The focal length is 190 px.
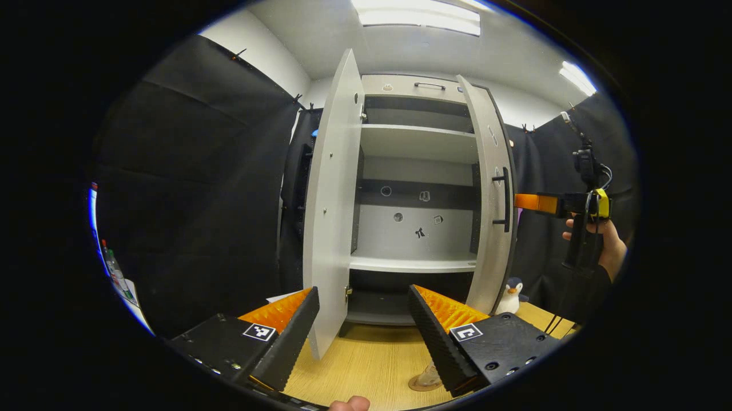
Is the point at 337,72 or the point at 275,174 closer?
the point at 337,72

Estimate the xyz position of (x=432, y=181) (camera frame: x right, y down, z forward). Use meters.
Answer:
(0.276, -0.128, 0.711)

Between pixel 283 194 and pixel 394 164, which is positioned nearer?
pixel 394 164

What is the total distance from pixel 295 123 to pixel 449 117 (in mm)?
1047

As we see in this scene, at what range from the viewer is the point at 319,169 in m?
0.229

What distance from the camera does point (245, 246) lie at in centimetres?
76.2

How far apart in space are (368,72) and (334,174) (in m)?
0.595

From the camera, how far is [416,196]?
71.5cm

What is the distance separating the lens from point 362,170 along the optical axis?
0.730 metres

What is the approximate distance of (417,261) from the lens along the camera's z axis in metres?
0.535

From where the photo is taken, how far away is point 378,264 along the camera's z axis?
47.9cm

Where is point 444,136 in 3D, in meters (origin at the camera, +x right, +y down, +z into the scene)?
(0.251, -0.258, 0.498)

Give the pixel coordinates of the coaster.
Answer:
(424,381)

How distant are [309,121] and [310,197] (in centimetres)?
119.8

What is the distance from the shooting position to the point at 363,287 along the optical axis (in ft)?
2.335

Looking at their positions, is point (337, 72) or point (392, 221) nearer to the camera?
point (337, 72)

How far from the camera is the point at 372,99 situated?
0.542 m

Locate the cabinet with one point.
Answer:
(418, 189)

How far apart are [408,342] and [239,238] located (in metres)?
0.885
